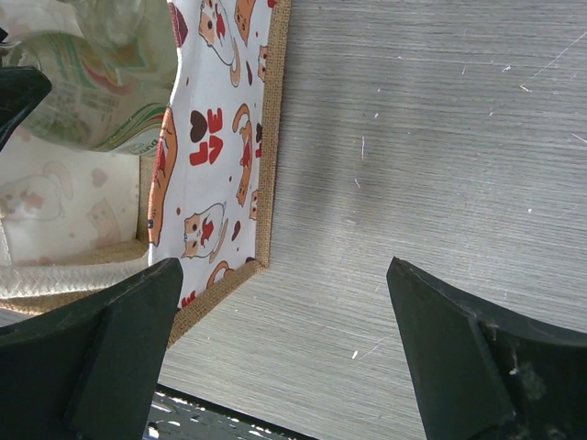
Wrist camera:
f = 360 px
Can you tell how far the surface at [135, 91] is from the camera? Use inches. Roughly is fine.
9 inches
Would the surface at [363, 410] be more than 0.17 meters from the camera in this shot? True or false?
true
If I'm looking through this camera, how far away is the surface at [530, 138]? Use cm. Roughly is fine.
24 centimeters
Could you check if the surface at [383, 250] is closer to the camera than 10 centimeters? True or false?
false
